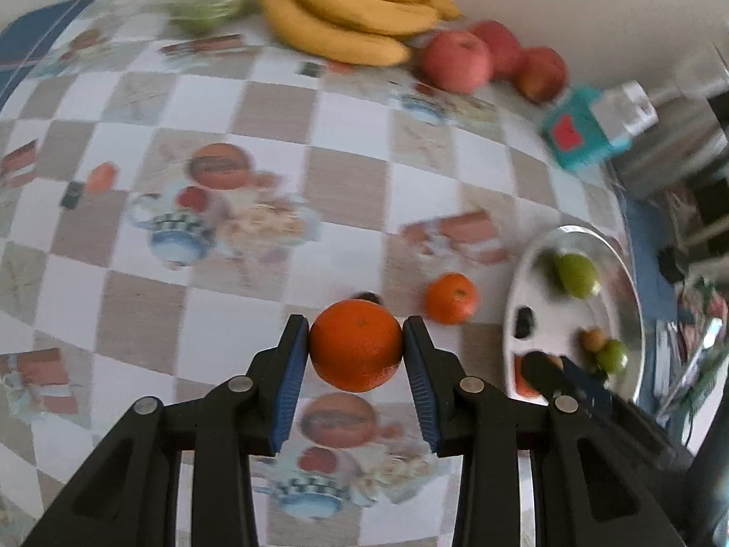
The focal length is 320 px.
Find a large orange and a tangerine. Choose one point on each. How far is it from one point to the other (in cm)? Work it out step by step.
Large orange: pixel (356, 344), depth ≈ 10.9 cm
Tangerine: pixel (452, 299), depth ≈ 20.4 cm
Offset in the image plane ≈ 6.5 cm
Depth offset = 20.4 − 10.9 = 9.5 cm
Total distance = √(offset in the image plane² + depth offset²) = √(6.5² + 9.5²) = 11.5 cm
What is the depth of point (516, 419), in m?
0.065
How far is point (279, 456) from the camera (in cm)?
17.0
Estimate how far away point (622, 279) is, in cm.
26.3
